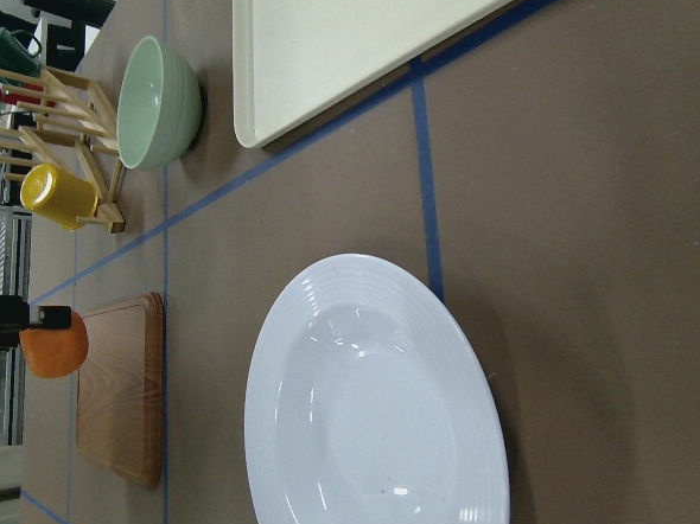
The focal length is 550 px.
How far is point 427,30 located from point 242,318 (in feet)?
0.934

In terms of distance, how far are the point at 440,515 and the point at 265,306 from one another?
0.229 m

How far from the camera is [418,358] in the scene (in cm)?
30.6

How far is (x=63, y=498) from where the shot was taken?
892 millimetres

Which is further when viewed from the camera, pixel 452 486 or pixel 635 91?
pixel 452 486

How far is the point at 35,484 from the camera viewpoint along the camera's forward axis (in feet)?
3.451

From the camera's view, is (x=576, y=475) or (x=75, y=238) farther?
(x=75, y=238)

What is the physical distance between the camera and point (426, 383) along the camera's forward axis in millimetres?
306

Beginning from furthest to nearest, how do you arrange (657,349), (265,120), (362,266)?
(265,120)
(362,266)
(657,349)

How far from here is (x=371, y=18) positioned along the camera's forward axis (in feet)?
1.227

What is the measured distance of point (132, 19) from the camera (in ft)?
2.585

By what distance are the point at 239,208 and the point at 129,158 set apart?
174mm

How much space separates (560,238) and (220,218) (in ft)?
1.162

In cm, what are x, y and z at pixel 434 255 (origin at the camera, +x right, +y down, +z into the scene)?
(5.0, -0.4, 32.1)

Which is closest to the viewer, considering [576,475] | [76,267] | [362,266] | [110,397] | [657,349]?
[657,349]

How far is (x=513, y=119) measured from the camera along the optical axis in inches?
11.32

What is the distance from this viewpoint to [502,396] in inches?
11.05

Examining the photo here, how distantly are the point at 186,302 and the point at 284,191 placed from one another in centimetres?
20.4

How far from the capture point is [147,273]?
67.0 cm

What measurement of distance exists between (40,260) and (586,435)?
1188mm

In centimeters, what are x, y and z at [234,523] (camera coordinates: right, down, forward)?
(-10.1, 22.9, 47.5)

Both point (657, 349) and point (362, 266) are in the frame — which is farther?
point (362, 266)

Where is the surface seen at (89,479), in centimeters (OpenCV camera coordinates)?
(-38.1, 31.9, 79.2)
